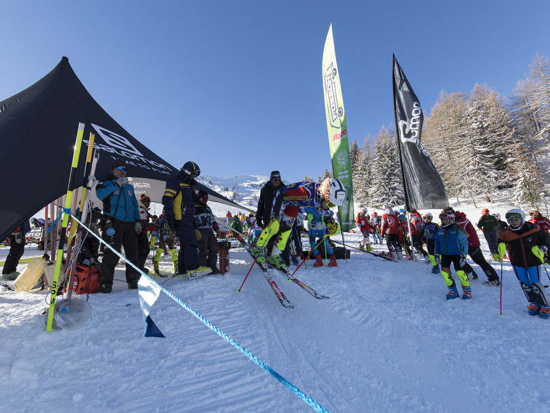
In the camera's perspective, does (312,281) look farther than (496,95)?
No

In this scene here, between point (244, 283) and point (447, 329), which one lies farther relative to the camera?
point (244, 283)

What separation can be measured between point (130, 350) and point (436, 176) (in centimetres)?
832

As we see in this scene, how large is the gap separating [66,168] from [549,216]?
35152mm

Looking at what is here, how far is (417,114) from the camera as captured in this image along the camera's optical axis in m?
7.96

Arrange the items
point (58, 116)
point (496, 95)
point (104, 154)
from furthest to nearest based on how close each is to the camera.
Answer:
1. point (496, 95)
2. point (104, 154)
3. point (58, 116)

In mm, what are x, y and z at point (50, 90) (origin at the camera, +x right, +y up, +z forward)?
(-4984, 2564, 5466)

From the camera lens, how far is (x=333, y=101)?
11350mm

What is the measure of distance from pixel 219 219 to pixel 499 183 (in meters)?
34.5

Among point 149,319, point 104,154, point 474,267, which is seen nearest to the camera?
point 149,319

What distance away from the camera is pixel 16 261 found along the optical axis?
5713 millimetres

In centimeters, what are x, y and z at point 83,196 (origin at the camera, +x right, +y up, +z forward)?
(-256, 13, 331)

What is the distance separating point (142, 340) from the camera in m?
2.65

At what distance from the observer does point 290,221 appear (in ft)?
17.5

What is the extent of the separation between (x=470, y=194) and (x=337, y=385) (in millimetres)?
35469

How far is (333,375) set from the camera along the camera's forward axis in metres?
2.68

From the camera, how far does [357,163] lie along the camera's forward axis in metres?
46.7

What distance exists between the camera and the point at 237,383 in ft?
7.31

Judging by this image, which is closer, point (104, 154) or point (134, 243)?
point (134, 243)

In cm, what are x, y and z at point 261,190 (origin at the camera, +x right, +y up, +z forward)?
(-31, 36, 593)

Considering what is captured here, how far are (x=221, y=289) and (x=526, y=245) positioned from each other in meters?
5.20

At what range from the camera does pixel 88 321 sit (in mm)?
2823

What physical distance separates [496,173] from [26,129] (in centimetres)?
3832
